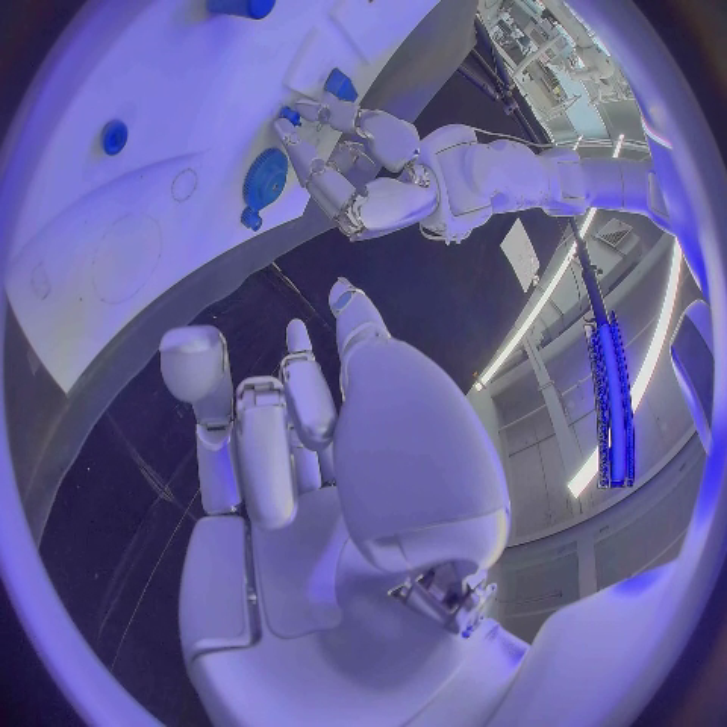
The distance from the camera to pixel x=262, y=293 is 33.8 inches.
Compared with pixel x=480, y=300, pixel x=499, y=379 is farther from the lens by 60.6 inches.
In the real scene, pixel x=187, y=258 and pixel x=480, y=300 are separated by 44.5 inches, point to point.
Pixel x=264, y=314 and pixel x=283, y=208 differ in depth, and the closer of them is pixel x=283, y=208.
Compared with pixel x=187, y=258, pixel x=177, y=455 is farther from the lens by 12.6 inches.
The estimated distance from pixel x=262, y=293 to pixel x=264, y=314 is 3.7 inches.
The straight-line distance between pixel x=177, y=455 and pixel x=499, y=379 is 127.8 inches.
